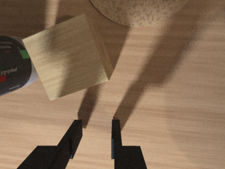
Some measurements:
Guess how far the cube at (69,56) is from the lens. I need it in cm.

Around 9.8 centimetres.

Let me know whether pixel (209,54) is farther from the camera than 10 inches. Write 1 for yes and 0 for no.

0

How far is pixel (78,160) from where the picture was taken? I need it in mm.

It's about 166 millimetres away.

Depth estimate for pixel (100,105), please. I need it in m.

Close to 0.149 metres.

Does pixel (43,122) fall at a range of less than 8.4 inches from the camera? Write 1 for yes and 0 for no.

1

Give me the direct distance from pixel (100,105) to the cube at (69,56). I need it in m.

It comes to 0.065 metres.

